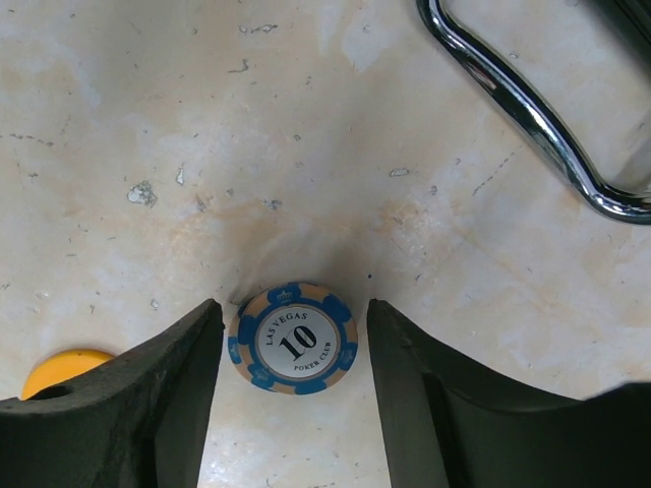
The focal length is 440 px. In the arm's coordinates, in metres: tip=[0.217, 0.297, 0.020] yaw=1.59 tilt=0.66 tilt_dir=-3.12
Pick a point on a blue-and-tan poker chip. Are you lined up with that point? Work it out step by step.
Blue-and-tan poker chip: pixel (291, 334)
Spot straight below the gripper: (296, 307)
Error right in the picture ~ -0.002 m
Error up in the picture ~ -0.010 m
Picture right, in the arm's axes = (cos(yaw), sin(yaw)) = (cos(1.59), sin(1.59)) = (-0.019, 1.000)
Picture up, in the arm's axes = (-sin(yaw), cos(yaw)) = (-1.000, -0.019)
Move = error right * picture right + error up * picture up = -0.002 * (-0.019, 1.000) + (-0.010) * (-1.000, -0.019) = (0.010, -0.002) m
Target = tip + move = (0.217, 0.297) + (0.010, -0.002) = (0.227, 0.295) m
Length of the move = sqrt(0.010**2 + (-0.002)**2) = 0.010 m
Lined up (within 0.02 m)? 0.010 < 0.02, so yes
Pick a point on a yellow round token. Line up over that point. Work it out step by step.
Yellow round token: pixel (66, 365)
Spot straight below the gripper: (296, 307)
Error right in the picture ~ -0.085 m
Error up in the picture ~ -0.025 m
Picture right, in the arm's axes = (cos(yaw), sin(yaw)) = (cos(1.59), sin(1.59)) = (-0.019, 1.000)
Picture up, in the arm's axes = (-sin(yaw), cos(yaw)) = (-1.000, -0.019)
Move = error right * picture right + error up * picture up = -0.085 * (-0.019, 1.000) + (-0.025) * (-1.000, -0.019) = (0.027, -0.085) m
Target = tip + move = (0.217, 0.297) + (0.027, -0.085) = (0.244, 0.212) m
Length of the move = sqrt(0.027**2 + (-0.085)**2) = 0.089 m
Lined up already (within 0.02 m)? 0.089 >= 0.02, so no
